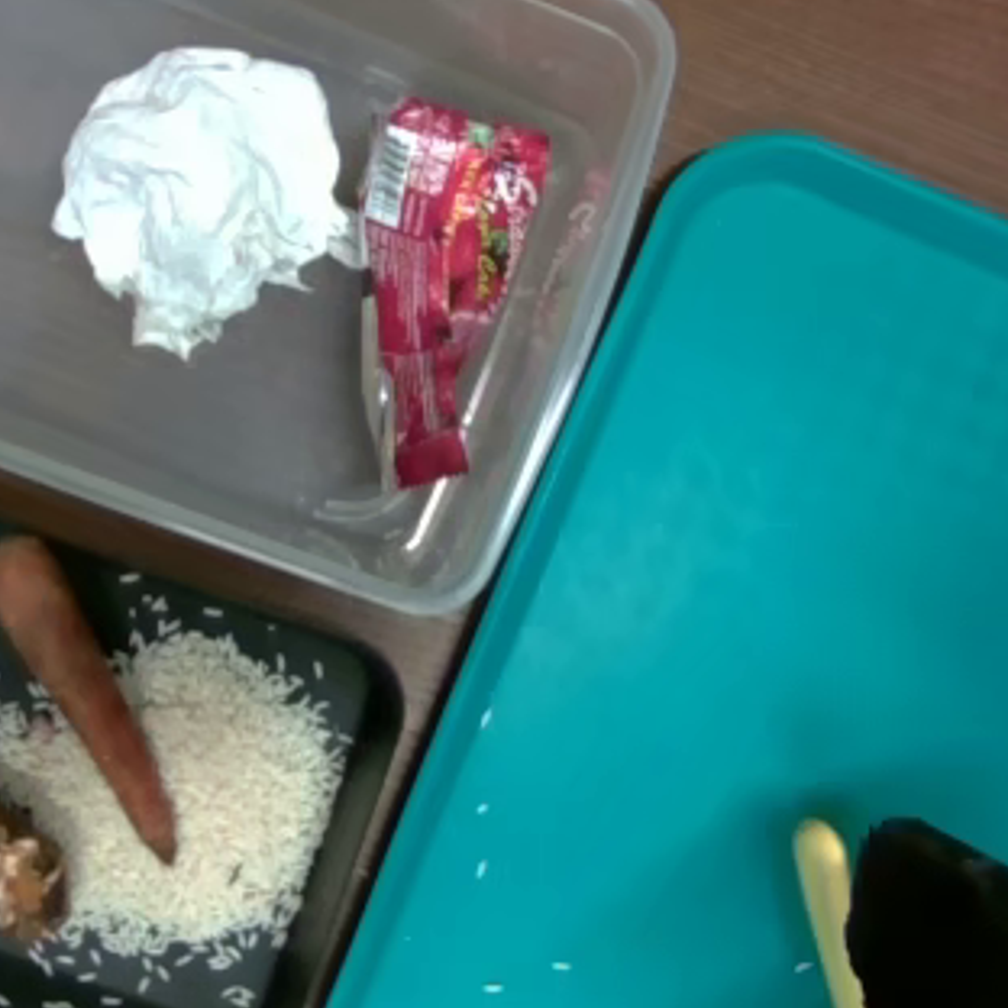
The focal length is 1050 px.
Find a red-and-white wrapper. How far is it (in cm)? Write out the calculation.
Position in the image: (457, 172)
Endpoints: (381, 453), (471, 119)
Apparent size = √((471 - 381)² + (453 - 119)²) = 346 px
Real size ≈ 12.1 cm
Distance = focal length × real size / apparent size = 1050 × 12.1 / 346 = 36.7 cm
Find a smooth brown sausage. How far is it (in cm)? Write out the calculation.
Position in the image: (24, 579)
Endpoints: (2, 544), (166, 859)
Apparent size = √((166 - 2)² + (859 - 544)²) = 355 px
Real size ≈ 12.4 cm
Distance = focal length × real size / apparent size = 1050 × 12.4 / 355 = 36.7 cm
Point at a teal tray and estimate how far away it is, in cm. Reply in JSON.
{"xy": [945, 567], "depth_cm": 39.7}
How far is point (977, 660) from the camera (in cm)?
39.6
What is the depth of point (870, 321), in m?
0.398
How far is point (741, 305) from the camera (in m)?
0.396
